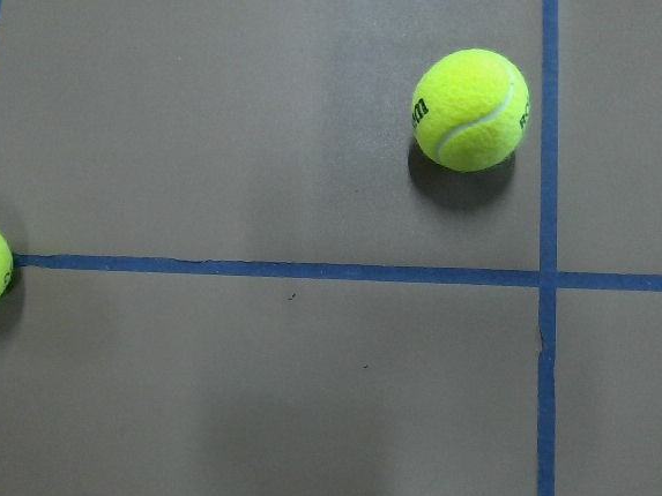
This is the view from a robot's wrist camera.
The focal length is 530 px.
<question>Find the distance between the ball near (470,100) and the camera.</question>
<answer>Roughly 28.4 cm.</answer>
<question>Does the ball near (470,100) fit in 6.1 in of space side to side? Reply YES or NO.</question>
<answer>YES.</answer>
